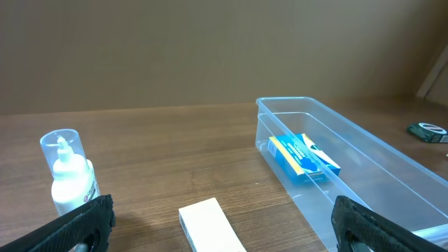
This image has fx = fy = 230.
Compare the container at (x=383, y=179) and the blue box at (x=296, y=164): which one is closer to the gripper's fingertips?
The blue box.

To be at the white bottle at (x=75, y=189), must the blue box at (x=296, y=164) go farther from the camera or closer to it?
Closer.

Does a move to the right take the gripper away from the white bottle at (x=75, y=189)? Return a boolean.
True

